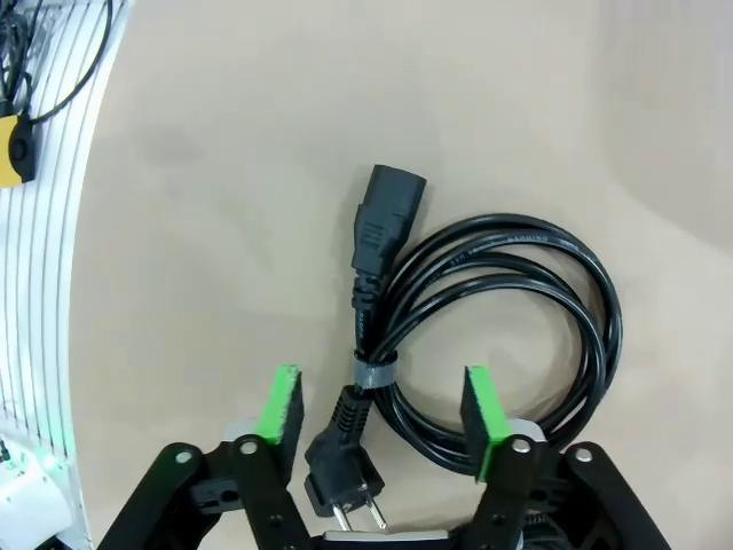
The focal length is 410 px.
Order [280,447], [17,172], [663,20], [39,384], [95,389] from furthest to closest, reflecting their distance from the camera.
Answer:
[39,384] → [17,172] → [95,389] → [663,20] → [280,447]

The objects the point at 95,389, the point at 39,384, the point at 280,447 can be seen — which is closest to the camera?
the point at 280,447

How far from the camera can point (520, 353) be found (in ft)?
0.616

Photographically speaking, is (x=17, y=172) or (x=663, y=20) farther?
(x=17, y=172)

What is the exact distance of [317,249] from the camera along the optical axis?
0.189m

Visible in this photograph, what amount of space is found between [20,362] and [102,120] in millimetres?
454

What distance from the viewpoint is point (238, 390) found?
0.210 meters

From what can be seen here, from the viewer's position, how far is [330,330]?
0.196m

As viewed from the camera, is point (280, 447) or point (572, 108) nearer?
point (280, 447)

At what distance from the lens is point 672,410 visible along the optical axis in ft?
0.605

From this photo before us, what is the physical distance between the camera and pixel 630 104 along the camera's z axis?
0.513 feet

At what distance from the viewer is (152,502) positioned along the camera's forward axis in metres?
0.077

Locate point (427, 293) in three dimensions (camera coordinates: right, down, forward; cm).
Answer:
(2.7, 0.3, 18.5)

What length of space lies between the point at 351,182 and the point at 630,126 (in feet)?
0.448

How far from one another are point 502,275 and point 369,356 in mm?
66

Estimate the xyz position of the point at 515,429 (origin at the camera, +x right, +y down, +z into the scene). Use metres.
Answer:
(0.042, 0.040, 0.107)

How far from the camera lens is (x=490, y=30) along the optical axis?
0.158 m

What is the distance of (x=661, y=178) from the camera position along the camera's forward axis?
16.1cm

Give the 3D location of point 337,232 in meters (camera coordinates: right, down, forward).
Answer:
(-0.013, -0.024, 0.186)

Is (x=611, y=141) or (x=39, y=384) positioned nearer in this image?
(x=611, y=141)

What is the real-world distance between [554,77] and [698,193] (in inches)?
3.76

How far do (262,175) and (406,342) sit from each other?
0.102 metres

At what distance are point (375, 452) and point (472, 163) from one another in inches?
5.95
